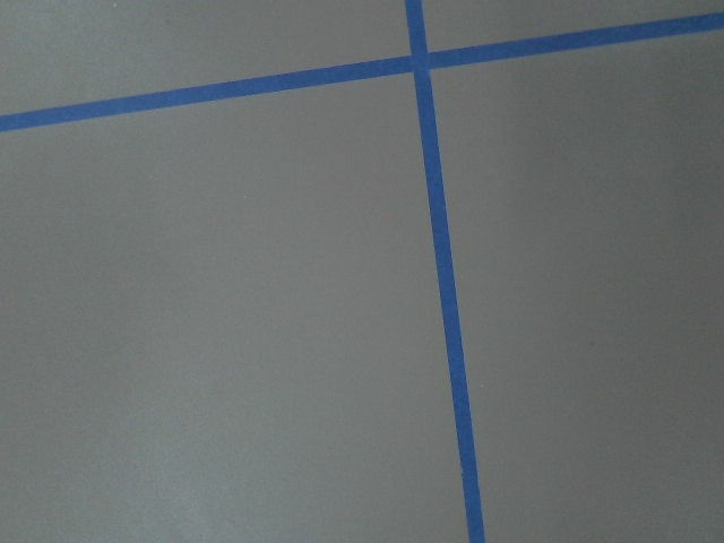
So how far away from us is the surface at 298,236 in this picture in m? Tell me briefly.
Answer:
About 0.334 m.
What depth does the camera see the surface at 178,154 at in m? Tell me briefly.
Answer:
Looks like 0.335 m.
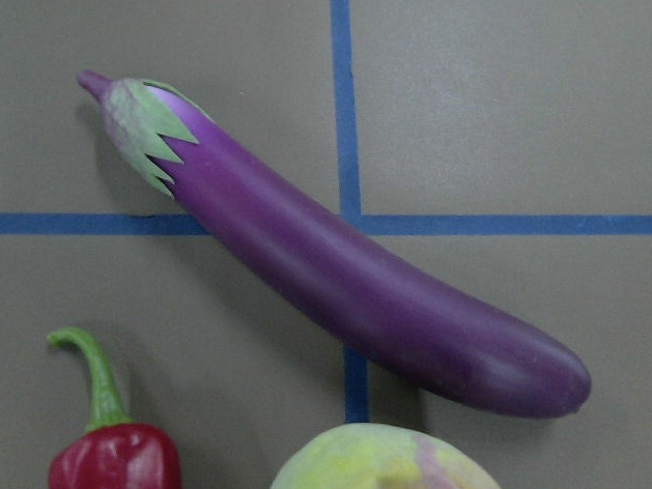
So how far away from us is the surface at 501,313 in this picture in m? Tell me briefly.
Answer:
About 0.183 m.
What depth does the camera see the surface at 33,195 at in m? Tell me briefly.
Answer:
Looks like 0.216 m.
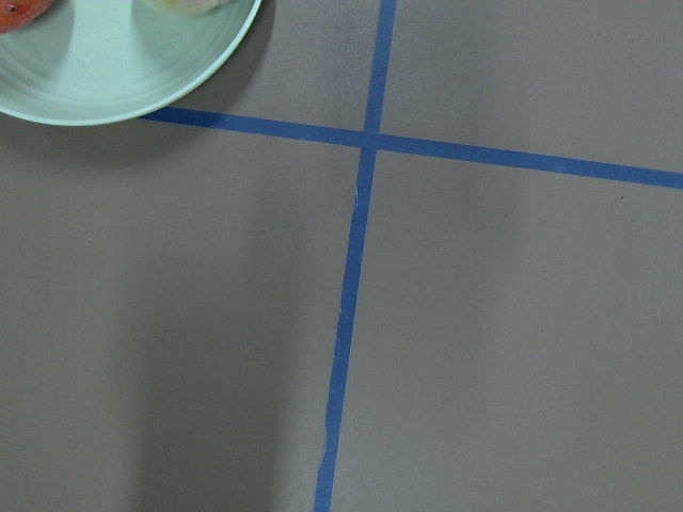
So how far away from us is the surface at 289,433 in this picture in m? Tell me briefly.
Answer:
About 0.309 m.
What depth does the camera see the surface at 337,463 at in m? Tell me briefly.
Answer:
Looks like 0.309 m.
